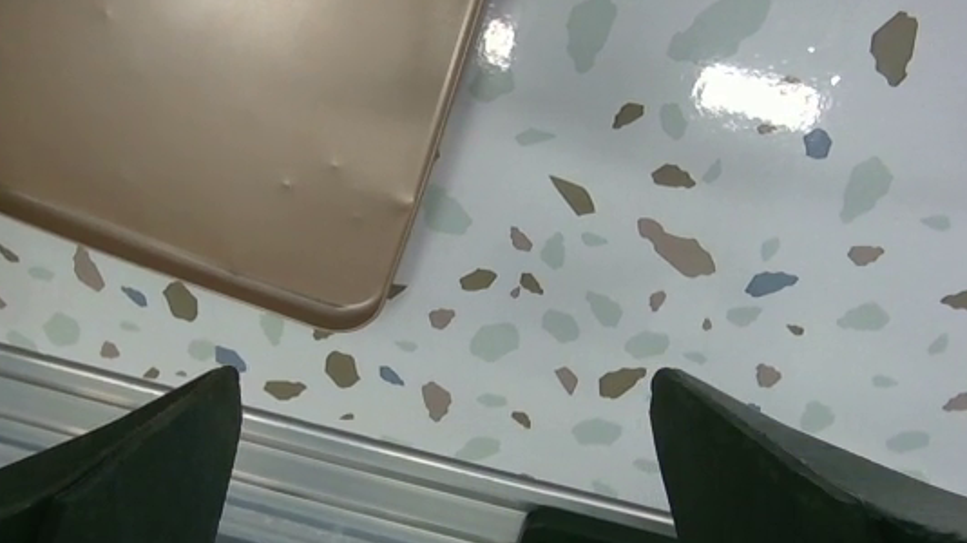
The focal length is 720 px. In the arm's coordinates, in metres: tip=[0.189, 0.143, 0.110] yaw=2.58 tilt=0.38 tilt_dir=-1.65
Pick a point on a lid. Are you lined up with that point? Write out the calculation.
Lid: at (185, 64)
Spot straight below the gripper: (505, 195)
Offset right in the image ≈ -0.106 m
Offset up in the image ≈ 0.039 m
Image right, in the arm's axes = (cos(yaw), sin(yaw)) = (cos(2.58), sin(2.58)) = (-0.846, 0.533)
Image up, in the arm's axes = (-sin(yaw), cos(yaw)) = (-0.533, -0.846)
Move = offset right * image right + offset up * image up = -0.106 * (-0.846, 0.533) + 0.039 * (-0.533, -0.846) = (0.069, -0.089) m
Target = tip + move = (0.189, 0.143) + (0.069, -0.089) = (0.258, 0.054) m
Length of the move = sqrt(0.069^2 + (-0.089)^2) = 0.113 m
Lined up (within 0.02 m)? 0.113 >= 0.02, so no
